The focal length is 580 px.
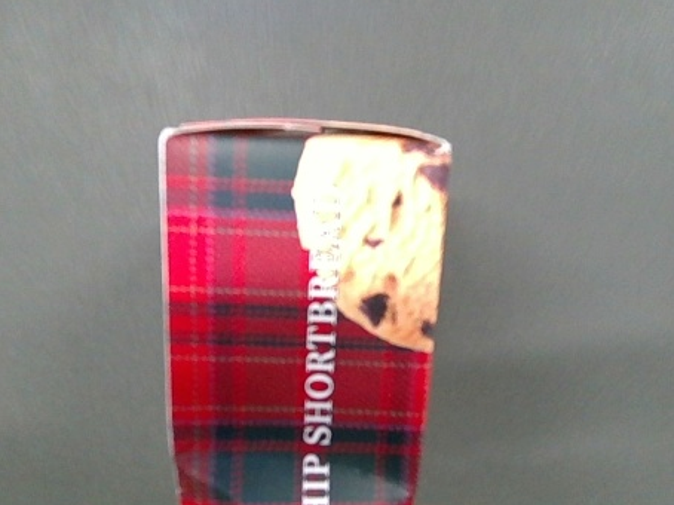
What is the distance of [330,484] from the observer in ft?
0.261

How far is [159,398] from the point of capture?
21.2 cm

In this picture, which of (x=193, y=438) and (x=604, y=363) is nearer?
(x=193, y=438)

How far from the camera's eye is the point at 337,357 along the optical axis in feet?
0.253

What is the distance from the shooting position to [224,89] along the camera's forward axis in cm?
20.8

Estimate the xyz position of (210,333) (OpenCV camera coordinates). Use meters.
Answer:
(-0.017, 0.011, 0.077)

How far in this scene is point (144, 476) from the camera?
21.3 cm

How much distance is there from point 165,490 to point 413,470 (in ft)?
0.531

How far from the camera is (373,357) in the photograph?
0.078 metres

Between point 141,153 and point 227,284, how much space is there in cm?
14.8

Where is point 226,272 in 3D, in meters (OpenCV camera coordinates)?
(-0.014, 0.003, 0.076)

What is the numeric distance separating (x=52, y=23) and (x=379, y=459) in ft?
0.639

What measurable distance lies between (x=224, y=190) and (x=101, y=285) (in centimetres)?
15.3

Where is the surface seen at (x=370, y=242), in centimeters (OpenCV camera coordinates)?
(0.4, -0.1, 7.6)

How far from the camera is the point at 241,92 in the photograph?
0.685 ft

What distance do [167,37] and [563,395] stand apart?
0.197 meters

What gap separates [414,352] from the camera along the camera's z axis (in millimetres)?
79

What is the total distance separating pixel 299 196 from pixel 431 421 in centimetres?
16.5

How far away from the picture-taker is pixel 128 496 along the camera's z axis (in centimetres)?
21.3

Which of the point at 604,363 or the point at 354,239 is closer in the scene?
the point at 354,239

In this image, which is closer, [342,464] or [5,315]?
[342,464]
